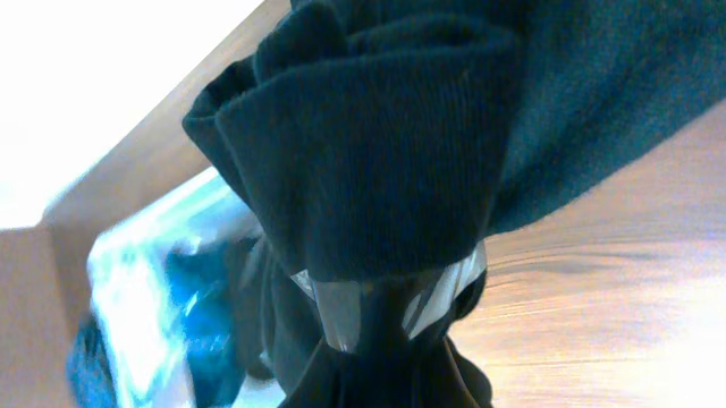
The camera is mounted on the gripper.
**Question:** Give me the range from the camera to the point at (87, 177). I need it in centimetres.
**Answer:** 83.2 cm.

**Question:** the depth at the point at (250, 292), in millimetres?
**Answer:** 446 mm.

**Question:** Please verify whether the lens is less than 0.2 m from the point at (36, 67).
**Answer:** No.

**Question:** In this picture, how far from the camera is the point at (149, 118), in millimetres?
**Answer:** 666 mm.

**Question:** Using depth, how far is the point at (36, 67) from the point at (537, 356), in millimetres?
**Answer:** 689 mm.

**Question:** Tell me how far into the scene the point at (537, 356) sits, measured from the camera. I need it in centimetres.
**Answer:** 32.8 cm.

